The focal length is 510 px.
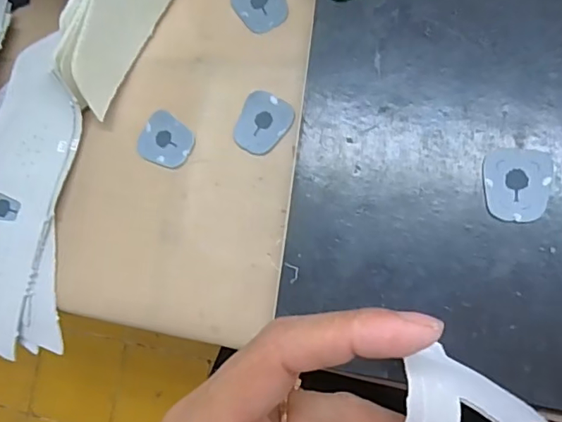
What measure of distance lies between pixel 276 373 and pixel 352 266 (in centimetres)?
15.5

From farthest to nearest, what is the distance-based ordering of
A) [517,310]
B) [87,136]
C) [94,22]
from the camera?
[87,136] → [94,22] → [517,310]

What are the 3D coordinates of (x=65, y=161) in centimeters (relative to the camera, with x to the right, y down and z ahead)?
(-14.5, -3.3, 34.3)

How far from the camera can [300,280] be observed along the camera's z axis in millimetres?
287

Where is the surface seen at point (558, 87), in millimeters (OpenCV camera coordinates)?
(149, -66, 272)

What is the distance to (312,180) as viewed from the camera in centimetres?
29.4

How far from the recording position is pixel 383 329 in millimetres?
133

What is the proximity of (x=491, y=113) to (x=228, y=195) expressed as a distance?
16.2 centimetres

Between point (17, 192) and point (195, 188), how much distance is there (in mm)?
120

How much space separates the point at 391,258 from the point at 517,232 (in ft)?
0.218

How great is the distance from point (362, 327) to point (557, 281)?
0.177m

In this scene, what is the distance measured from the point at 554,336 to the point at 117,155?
0.923ft

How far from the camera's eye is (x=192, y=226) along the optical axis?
0.329 meters

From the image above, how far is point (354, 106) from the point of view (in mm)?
294

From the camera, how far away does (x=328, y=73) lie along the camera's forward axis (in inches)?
11.81

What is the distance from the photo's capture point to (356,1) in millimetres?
301

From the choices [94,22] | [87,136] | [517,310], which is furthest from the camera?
[87,136]

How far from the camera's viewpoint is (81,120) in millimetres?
344

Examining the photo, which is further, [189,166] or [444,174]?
[189,166]

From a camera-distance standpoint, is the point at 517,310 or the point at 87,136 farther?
the point at 87,136

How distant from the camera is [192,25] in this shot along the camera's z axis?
0.344m

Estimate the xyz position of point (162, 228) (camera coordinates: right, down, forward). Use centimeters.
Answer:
(-7.7, 1.2, 33.1)
